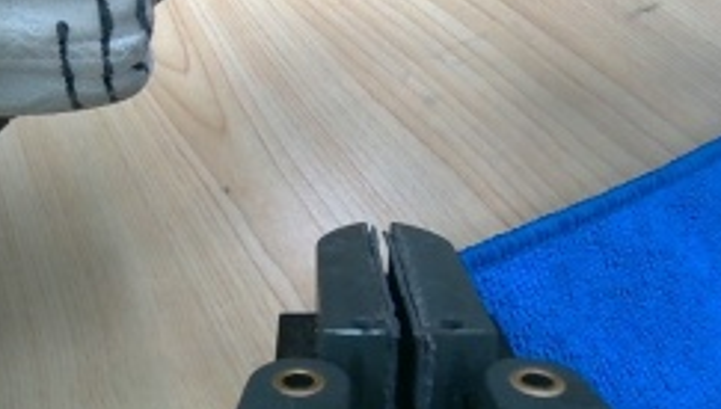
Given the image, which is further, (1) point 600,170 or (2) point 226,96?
(2) point 226,96

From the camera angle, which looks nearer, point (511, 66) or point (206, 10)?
point (511, 66)

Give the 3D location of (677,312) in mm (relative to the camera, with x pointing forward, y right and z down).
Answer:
(175, 84, 29)

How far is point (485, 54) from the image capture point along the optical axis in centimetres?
25.4

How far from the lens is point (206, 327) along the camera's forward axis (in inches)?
7.17

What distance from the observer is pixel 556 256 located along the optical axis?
7.29 inches

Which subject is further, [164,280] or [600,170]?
[600,170]

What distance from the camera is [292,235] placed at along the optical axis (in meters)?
0.202

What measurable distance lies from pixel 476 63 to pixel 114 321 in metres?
0.160

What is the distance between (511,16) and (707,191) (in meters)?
0.110

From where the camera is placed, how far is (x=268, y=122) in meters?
0.235

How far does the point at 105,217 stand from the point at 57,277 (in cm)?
2.5

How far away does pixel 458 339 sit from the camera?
0.246 ft

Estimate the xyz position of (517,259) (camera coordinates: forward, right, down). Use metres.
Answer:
(0.184, 0.044, 0.016)

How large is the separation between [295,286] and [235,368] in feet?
0.100

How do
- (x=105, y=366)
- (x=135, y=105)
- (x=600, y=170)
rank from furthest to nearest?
(x=135, y=105) > (x=600, y=170) > (x=105, y=366)

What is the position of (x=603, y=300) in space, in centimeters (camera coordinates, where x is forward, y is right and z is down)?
(17.7, 6.5, 2.6)

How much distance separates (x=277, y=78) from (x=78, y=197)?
0.283ft

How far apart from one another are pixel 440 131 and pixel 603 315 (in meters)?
0.086

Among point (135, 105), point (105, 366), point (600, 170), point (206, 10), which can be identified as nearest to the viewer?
point (105, 366)

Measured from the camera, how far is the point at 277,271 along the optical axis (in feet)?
0.636

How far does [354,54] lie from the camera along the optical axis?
0.258 metres

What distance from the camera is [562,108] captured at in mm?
234
